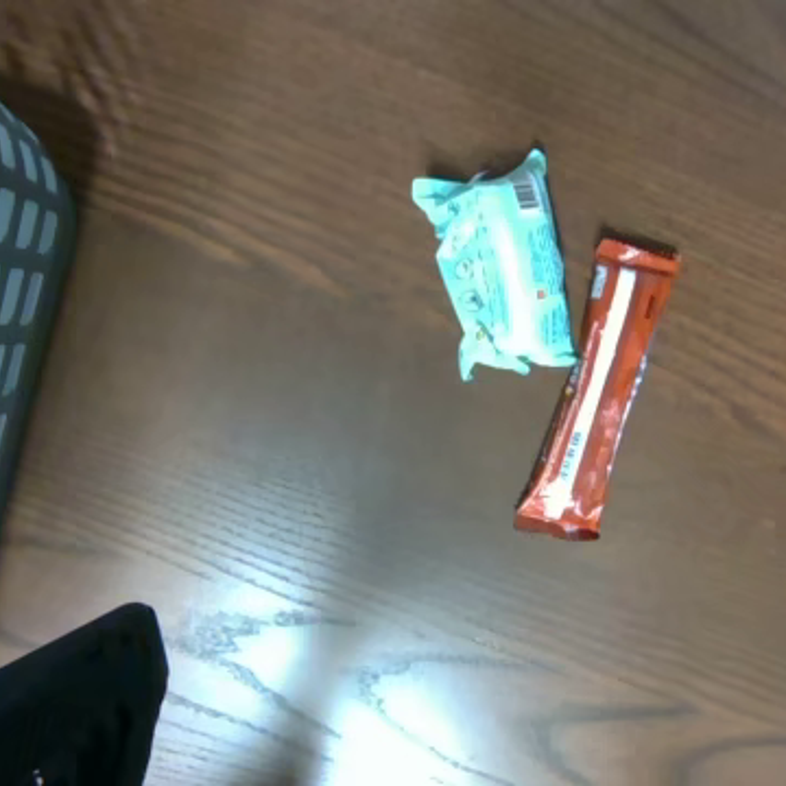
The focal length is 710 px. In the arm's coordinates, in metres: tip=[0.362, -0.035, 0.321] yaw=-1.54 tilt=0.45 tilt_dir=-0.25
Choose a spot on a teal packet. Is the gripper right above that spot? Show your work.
Teal packet: pixel (487, 215)
Going straight down, the gripper lands at: (424, 434)
Offset right in the image: about 0.033 m
Offset up in the image: about 0.122 m
Image right, in the arm's axes = (cos(yaw), sin(yaw)) = (cos(-1.54), sin(-1.54)) = (0.031, -1.000)
Image up, in the arm's axes = (-sin(yaw), cos(yaw)) = (1.000, 0.031)
Move = offset right * image right + offset up * image up = 0.033 * (0.031, -1.000) + 0.122 * (1.000, 0.031) = (0.123, -0.029) m
Goal = tip + move = (0.362, -0.035) + (0.123, -0.029) = (0.485, -0.064) m
Distance to move = sqrt(0.123^2 + (-0.029)^2) = 0.126 m
Lined up (within 0.02 m)? 0.126 >= 0.02, so no
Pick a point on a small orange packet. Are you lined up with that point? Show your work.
Small orange packet: pixel (634, 274)
Going straight down, the gripper lands at: (424, 434)
Offset right in the image: about 0.121 m
Offset up in the image: about 0.095 m
Image right, in the arm's axes = (cos(yaw), sin(yaw)) = (cos(-1.54), sin(-1.54)) = (0.031, -1.000)
Image up, in the arm's axes = (-sin(yaw), cos(yaw)) = (1.000, 0.031)
Move = offset right * image right + offset up * image up = 0.121 * (0.031, -1.000) + 0.095 * (1.000, 0.031) = (0.099, -0.118) m
Goal = tip + move = (0.362, -0.035) + (0.099, -0.118) = (0.461, -0.153) m
Distance to move = sqrt(0.099^2 + (-0.118)^2) = 0.154 m
Lined up (within 0.02 m)? 0.154 >= 0.02, so no
